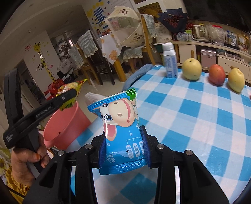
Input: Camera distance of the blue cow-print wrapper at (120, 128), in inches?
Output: 4.1 inches.
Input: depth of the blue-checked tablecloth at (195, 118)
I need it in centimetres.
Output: 18.8 centimetres.
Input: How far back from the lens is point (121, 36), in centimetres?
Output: 105.3 centimetres.
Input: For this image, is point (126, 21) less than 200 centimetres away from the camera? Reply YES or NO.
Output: YES.
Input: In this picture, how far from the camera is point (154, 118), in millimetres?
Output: 236 millimetres.
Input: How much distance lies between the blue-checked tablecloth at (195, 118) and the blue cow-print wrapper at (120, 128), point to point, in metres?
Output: 0.193 metres.
